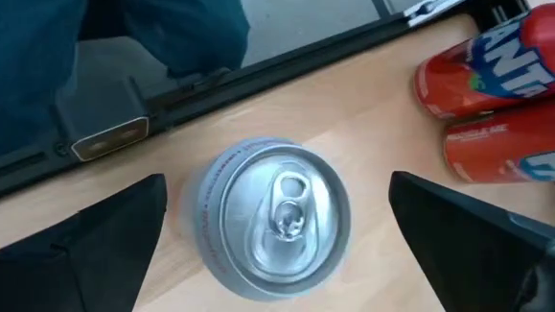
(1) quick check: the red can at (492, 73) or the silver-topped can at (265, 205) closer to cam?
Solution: The silver-topped can.
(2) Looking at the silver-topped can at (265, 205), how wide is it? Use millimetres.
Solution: Roughly 63 mm.
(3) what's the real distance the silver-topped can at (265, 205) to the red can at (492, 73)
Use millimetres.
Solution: Roughly 251 mm.
